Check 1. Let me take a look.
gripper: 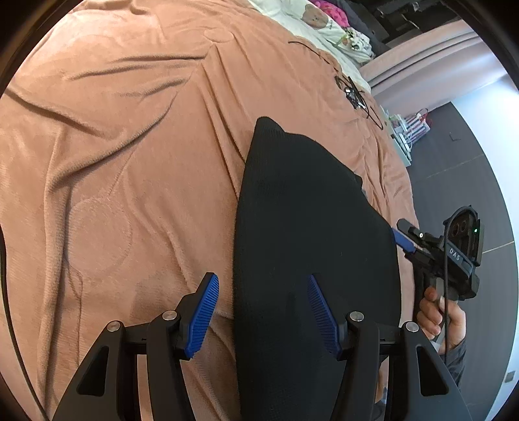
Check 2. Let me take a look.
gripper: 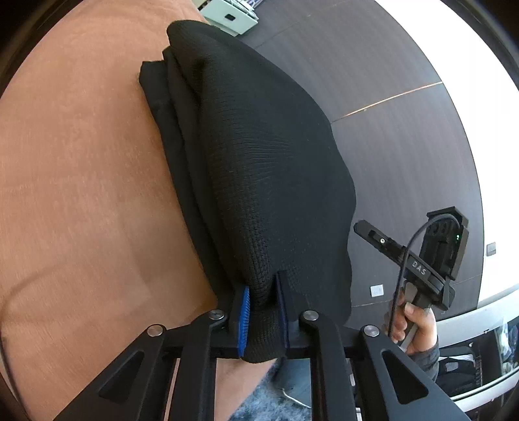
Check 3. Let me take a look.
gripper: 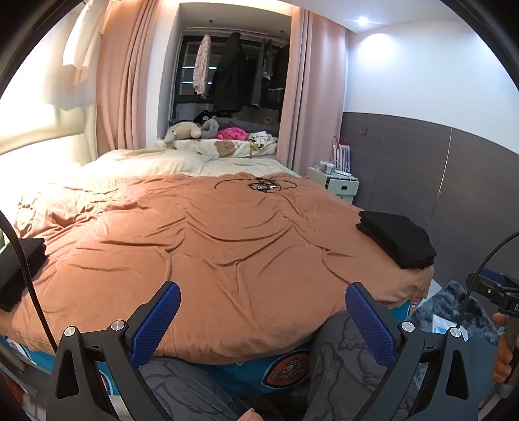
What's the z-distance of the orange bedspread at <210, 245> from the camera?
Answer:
About 541 millimeters.
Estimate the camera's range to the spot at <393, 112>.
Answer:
Maybe 1271 millimeters.
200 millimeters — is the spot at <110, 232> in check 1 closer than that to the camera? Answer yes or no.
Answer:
yes
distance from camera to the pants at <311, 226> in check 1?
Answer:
That's 181 millimeters.
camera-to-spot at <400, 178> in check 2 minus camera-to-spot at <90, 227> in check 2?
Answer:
The spot at <400, 178> in check 2 is 677 millimeters farther back.
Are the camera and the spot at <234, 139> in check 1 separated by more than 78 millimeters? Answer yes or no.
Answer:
yes
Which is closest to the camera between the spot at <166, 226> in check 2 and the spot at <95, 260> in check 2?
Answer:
That would be the spot at <95, 260> in check 2.
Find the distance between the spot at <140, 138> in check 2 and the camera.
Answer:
It's roughly 145 millimeters from the lens.
